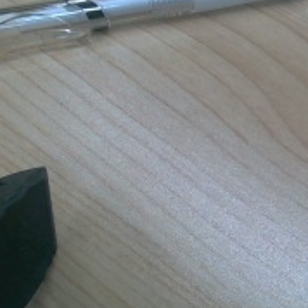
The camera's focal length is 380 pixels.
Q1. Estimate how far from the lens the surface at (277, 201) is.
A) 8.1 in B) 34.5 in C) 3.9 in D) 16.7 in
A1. C) 3.9 in

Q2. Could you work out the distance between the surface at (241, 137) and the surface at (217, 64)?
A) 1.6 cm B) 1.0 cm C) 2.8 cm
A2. C) 2.8 cm

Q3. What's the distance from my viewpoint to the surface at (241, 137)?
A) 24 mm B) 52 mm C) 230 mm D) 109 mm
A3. D) 109 mm

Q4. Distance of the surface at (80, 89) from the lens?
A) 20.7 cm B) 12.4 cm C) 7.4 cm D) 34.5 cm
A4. B) 12.4 cm

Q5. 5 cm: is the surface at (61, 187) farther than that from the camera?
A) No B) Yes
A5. B) Yes

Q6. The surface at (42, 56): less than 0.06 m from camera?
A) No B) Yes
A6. A) No

